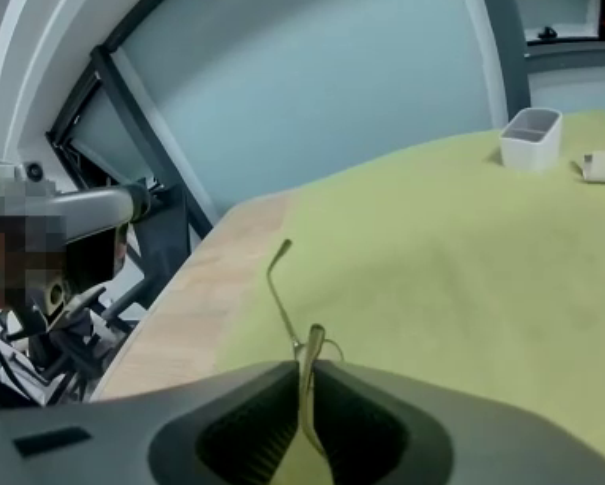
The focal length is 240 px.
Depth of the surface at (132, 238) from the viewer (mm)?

around 1632 mm

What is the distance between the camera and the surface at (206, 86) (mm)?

around 947 mm

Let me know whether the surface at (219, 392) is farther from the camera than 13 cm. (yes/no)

no

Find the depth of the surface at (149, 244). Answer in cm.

around 111.6 cm

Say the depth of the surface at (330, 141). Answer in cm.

around 101.6 cm

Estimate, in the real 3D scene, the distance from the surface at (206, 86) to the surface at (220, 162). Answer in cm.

around 38.2 cm

